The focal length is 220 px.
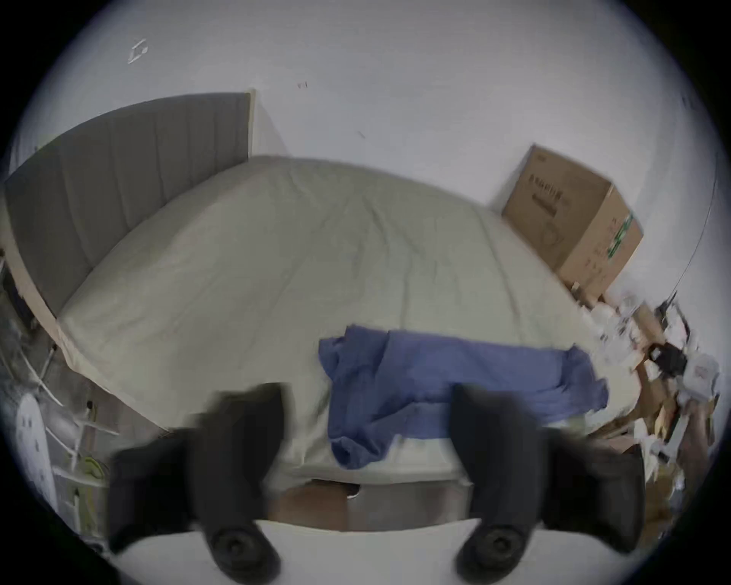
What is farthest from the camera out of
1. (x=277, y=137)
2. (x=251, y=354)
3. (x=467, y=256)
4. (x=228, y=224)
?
(x=277, y=137)

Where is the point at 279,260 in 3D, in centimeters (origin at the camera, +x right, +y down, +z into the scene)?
(-16.2, -6.3, 38.4)

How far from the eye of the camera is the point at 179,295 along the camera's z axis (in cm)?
27.4

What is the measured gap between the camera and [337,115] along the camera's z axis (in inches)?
32.61

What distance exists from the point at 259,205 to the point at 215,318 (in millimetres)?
387

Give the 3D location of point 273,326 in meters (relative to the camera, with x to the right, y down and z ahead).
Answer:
(-0.131, 0.046, 0.288)

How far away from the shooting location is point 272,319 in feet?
0.967

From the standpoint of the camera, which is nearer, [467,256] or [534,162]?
[467,256]

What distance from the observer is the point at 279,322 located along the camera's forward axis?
0.294 metres

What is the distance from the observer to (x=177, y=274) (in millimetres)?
303

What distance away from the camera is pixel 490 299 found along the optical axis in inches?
17.37

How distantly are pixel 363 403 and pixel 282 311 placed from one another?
177mm

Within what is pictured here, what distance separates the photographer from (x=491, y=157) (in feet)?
2.986

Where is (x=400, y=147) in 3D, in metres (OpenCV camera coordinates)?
(0.178, -0.745, 0.939)

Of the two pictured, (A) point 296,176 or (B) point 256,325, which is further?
(A) point 296,176

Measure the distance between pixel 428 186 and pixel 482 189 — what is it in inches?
13.73

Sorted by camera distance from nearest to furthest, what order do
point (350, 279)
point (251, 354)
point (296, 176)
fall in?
point (251, 354)
point (350, 279)
point (296, 176)

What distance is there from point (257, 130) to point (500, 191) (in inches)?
55.99

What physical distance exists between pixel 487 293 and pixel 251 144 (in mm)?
1282

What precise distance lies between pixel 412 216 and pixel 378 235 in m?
0.205

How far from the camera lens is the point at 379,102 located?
77.4cm

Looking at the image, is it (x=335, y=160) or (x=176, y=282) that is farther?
(x=335, y=160)

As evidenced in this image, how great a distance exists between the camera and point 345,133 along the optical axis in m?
0.894
